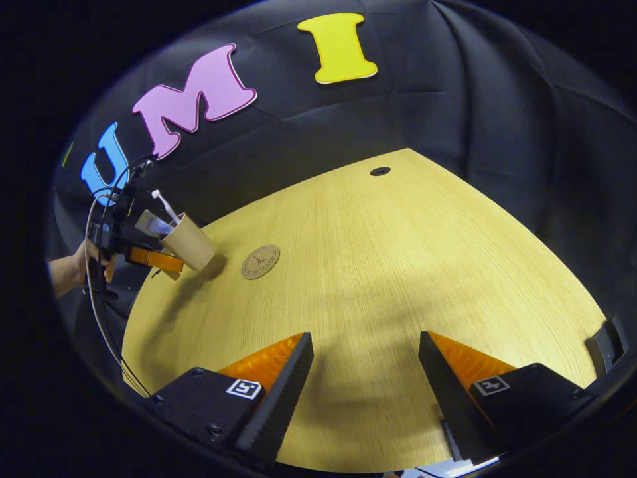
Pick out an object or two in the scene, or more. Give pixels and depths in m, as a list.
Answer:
- round brown coaster (261,260): 0.394 m
- light wooden table (409,266): 0.247 m
- cup (192,241): 0.339 m

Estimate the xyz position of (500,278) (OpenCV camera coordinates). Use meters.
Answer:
(0.200, 0.050, 0.170)

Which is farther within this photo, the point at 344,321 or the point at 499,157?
the point at 499,157

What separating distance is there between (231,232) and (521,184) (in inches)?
31.57

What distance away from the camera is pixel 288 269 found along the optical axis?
1.123 feet

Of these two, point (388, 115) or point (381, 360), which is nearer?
point (381, 360)

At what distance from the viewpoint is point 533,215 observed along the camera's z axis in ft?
1.201

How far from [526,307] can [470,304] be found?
68 millimetres

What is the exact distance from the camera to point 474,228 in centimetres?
23.9

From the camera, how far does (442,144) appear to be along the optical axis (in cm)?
49.6

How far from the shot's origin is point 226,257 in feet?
1.520

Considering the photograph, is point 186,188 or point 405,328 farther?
point 186,188

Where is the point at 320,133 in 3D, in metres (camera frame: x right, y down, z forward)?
(-0.006, -0.321, 0.515)

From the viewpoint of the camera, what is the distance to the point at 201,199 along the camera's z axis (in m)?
0.620

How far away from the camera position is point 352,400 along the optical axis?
0.148 metres

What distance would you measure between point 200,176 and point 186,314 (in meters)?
0.436

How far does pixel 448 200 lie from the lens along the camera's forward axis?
30.8 cm

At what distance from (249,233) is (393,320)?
407mm
